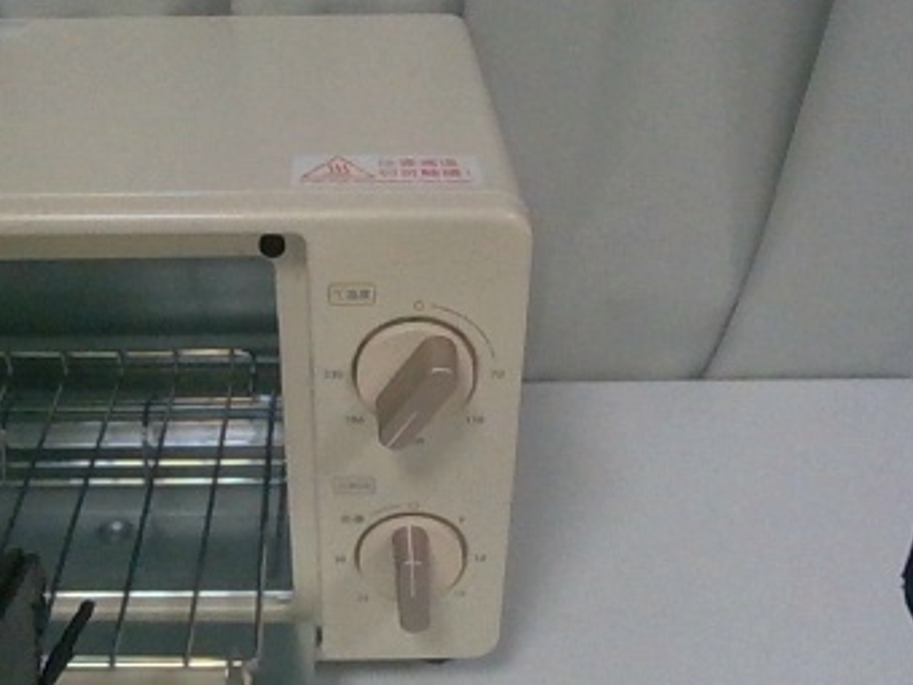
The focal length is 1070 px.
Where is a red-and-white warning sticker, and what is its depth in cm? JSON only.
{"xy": [350, 167], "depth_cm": 31.5}
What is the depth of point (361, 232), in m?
0.293
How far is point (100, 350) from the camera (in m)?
0.512
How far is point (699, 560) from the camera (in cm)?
46.7
